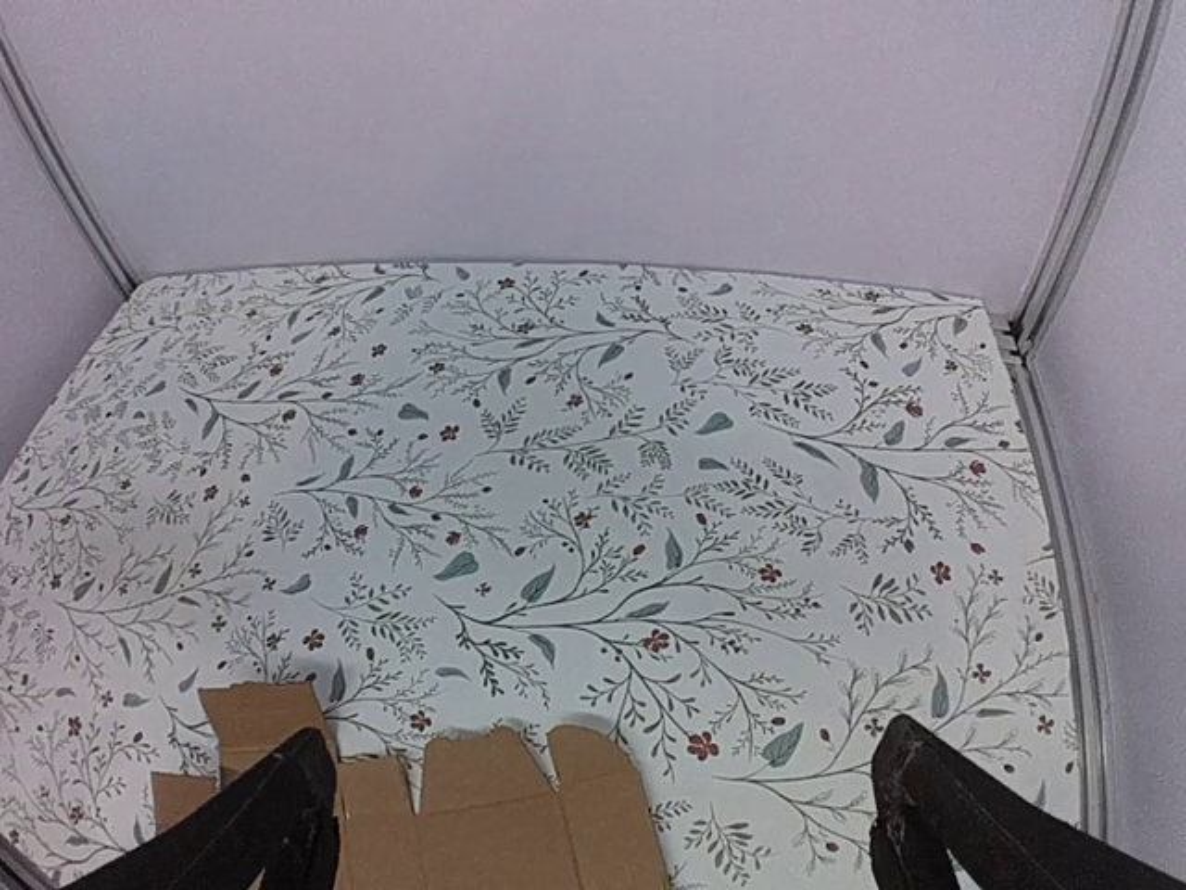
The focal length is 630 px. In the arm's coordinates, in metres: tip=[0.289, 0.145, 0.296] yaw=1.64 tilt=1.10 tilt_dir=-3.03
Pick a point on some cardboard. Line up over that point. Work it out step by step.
Cardboard: at (492, 826)
Spot straight below the gripper: (649, 834)
Error right in the image ≈ -0.094 m
Error up in the image ≈ 0.006 m
Image right, in the arm's axes = (cos(yaw), sin(yaw)) = (cos(1.64), sin(1.64)) = (-0.069, 0.998)
Image up, in the arm's axes = (-sin(yaw), cos(yaw)) = (-0.998, -0.069)
Move = error right * image right + error up * image up = -0.094 * (-0.069, 0.998) + 0.006 * (-0.998, -0.069) = (0.000, -0.094) m
Target = tip + move = (0.289, 0.145) + (0.000, -0.094) = (0.289, 0.051) m
Length of the move = sqrt(0.000^2 + (-0.094)^2) = 0.094 m
Lined up already (within 0.02 m)? 0.094 >= 0.02, so no
